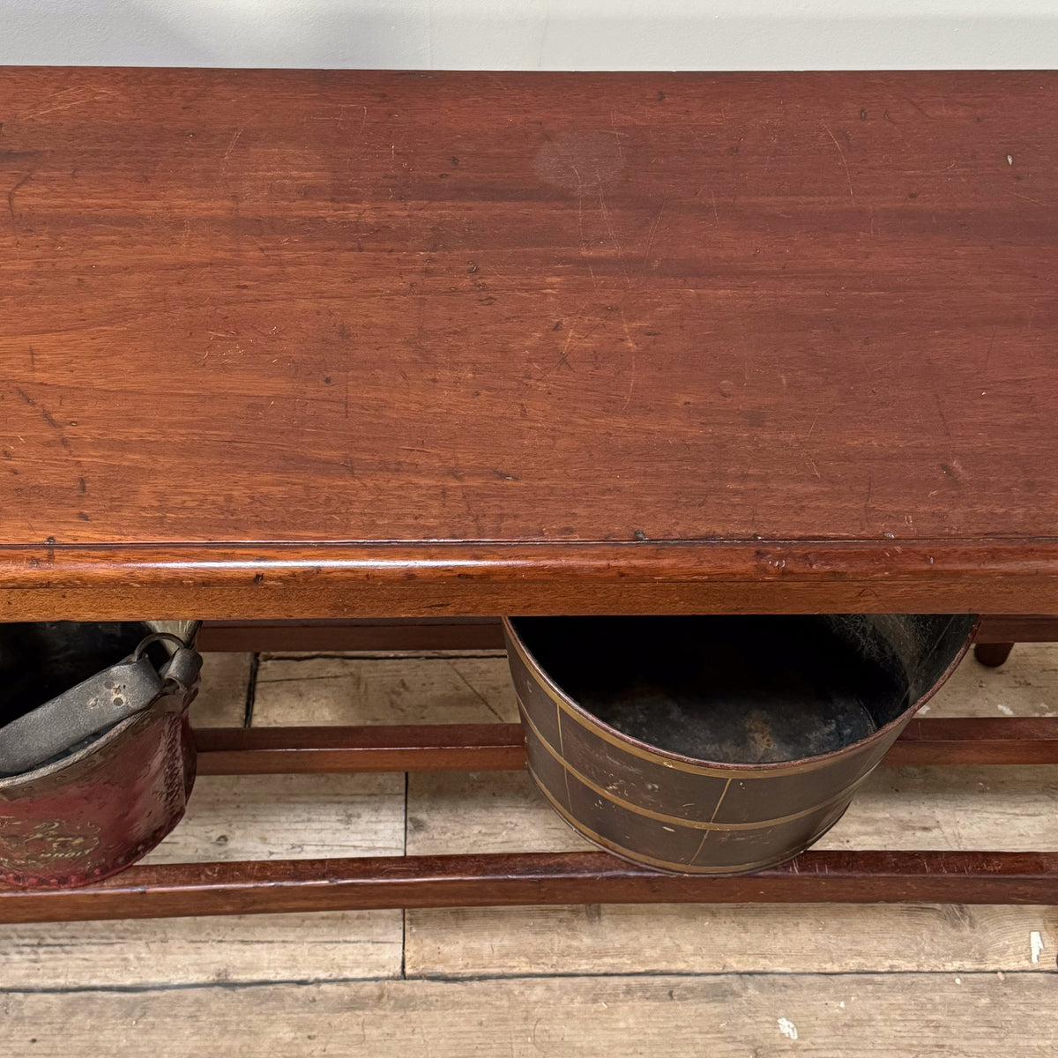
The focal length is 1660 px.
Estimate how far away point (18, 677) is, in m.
1.228
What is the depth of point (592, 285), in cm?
104.6
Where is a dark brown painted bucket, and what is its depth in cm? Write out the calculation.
Pixel: (719, 723)
Opposite edges: (529, 748), (945, 678)
Size in the image = √((945 - 529)² + (748 - 678)²) = 422 px
Actual size ≈ 30.0 cm
Distance from the camera = focal length × actual size / size in the image = 1660 × 30.0 / 422 = 118.0 cm
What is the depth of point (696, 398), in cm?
98.6
